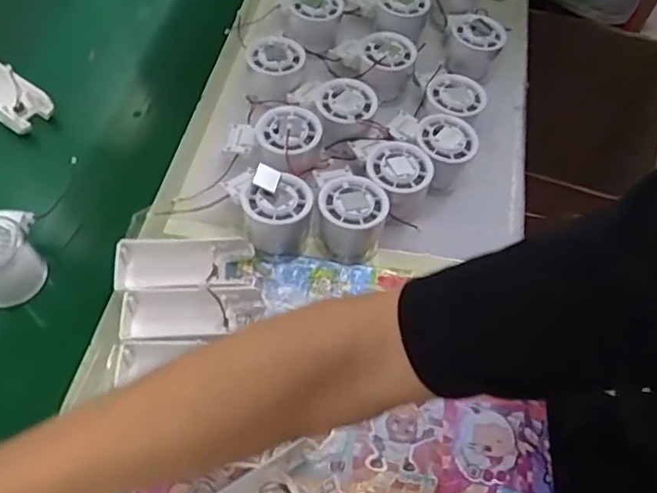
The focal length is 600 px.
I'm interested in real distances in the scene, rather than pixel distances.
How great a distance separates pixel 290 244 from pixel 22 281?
0.745 ft

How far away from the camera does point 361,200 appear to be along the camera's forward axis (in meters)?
0.502

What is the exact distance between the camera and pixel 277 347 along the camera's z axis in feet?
0.989

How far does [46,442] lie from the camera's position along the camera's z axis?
29.7 centimetres

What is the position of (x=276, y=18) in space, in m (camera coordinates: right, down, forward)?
(-0.058, -0.255, 0.669)

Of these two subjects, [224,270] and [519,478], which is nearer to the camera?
[519,478]

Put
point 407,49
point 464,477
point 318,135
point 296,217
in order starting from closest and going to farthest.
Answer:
1. point 464,477
2. point 296,217
3. point 318,135
4. point 407,49

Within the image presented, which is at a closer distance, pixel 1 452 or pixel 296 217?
pixel 1 452

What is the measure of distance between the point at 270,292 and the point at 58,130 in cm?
31.1

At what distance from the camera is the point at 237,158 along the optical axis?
1.808 feet

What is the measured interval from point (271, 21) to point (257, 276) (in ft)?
1.054

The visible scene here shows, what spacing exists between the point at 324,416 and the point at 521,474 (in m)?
0.219

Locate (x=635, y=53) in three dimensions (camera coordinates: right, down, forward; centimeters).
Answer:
(51.4, -32.4, 100.2)

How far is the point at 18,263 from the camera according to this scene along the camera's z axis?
492mm

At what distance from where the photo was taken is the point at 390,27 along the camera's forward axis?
643 millimetres

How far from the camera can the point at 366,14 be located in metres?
0.678

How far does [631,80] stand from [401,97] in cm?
58.7

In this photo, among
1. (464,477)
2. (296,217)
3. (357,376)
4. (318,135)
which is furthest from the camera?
(318,135)

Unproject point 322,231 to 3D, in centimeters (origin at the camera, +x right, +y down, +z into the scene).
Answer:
(-0.6, -1.4, 53.1)

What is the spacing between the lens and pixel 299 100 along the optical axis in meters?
0.585

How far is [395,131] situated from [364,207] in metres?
0.114

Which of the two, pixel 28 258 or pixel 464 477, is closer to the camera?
pixel 464 477

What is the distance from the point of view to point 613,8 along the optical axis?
1.061 metres
